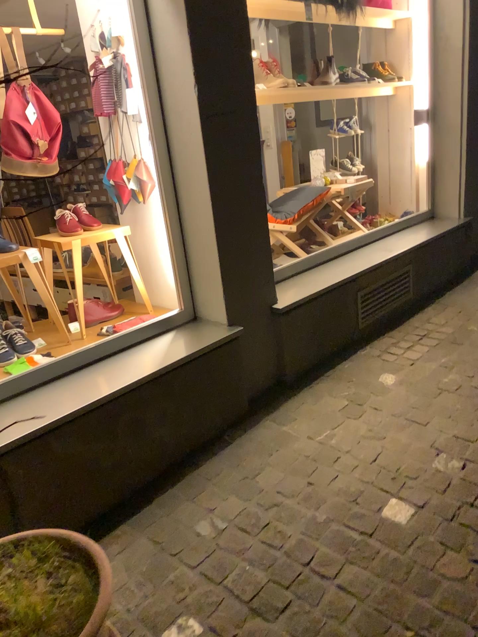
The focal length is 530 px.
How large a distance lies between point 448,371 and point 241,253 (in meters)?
1.20

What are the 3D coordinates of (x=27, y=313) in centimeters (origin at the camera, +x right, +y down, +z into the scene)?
(-102, 1, 255)

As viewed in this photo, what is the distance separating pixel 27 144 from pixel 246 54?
1.05 m

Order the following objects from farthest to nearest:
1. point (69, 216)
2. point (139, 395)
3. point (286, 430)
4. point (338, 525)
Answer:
point (69, 216), point (286, 430), point (139, 395), point (338, 525)

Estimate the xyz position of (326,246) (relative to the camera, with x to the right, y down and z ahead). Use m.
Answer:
(0.57, -0.42, 3.40)

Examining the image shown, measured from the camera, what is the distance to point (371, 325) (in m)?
3.19

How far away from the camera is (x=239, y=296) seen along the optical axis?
2.45m

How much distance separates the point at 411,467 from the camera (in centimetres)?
200

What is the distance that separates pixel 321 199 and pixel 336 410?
1590 mm

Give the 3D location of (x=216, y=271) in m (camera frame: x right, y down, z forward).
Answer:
(-0.09, -0.18, 2.34)

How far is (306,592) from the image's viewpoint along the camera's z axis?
1554 mm

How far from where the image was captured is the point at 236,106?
2.26 meters

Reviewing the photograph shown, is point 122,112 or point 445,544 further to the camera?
point 122,112

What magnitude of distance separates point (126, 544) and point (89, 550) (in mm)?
485

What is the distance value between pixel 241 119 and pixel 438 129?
2.25m

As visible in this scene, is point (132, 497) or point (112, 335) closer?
point (132, 497)

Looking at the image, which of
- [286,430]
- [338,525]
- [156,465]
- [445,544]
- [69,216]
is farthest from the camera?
[69,216]

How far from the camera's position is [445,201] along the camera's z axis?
4012mm

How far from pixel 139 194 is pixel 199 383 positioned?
3.28 feet

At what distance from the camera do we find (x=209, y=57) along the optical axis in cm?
212

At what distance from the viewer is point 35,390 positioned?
1.99 m

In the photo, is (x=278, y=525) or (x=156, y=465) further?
(x=156, y=465)

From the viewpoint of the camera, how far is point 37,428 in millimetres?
1277
